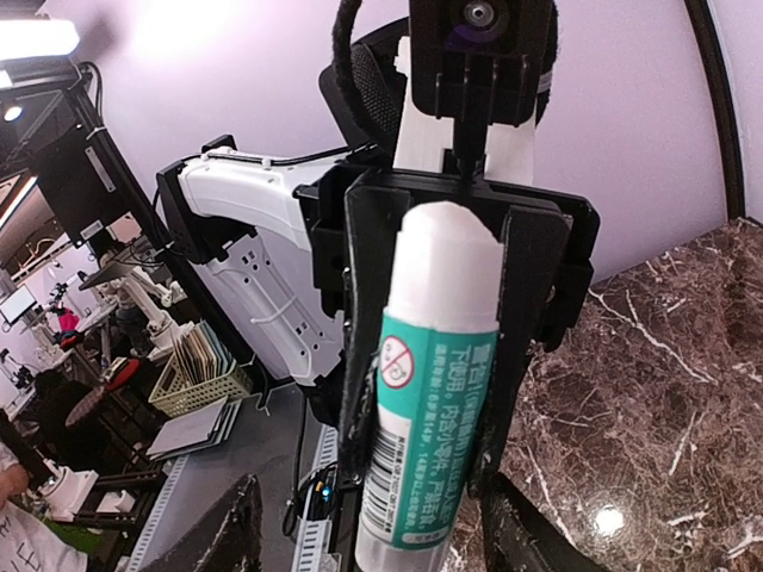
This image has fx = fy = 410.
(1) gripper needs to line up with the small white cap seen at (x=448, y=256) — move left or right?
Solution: right
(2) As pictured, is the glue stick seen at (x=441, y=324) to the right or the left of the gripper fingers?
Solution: right
